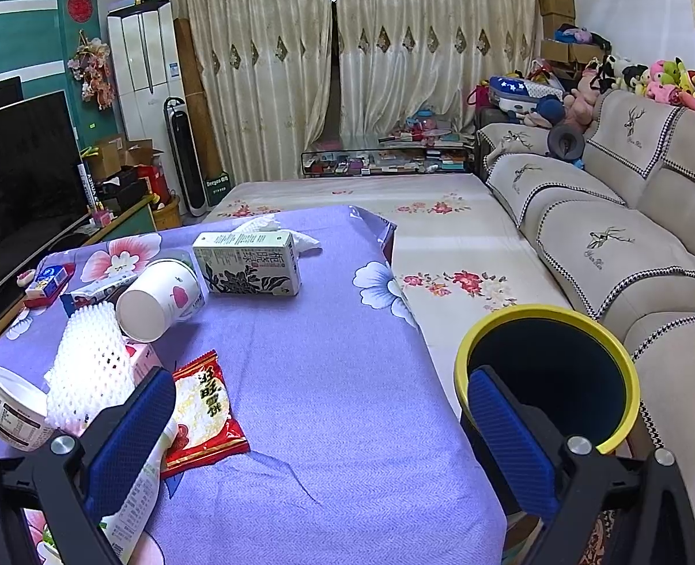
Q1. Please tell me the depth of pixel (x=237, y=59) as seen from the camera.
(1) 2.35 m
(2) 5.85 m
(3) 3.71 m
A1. 1

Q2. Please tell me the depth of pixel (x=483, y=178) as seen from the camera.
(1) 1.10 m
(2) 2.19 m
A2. 2

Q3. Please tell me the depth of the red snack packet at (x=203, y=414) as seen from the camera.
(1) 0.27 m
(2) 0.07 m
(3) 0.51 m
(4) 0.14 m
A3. 1

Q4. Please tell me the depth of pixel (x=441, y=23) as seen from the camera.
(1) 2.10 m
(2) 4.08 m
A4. 1

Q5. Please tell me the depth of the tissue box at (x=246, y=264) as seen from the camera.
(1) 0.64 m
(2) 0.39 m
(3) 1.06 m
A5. 2

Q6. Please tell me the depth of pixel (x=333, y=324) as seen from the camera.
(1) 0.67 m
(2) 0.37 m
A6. 2

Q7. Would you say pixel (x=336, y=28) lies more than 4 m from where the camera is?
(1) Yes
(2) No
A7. 2

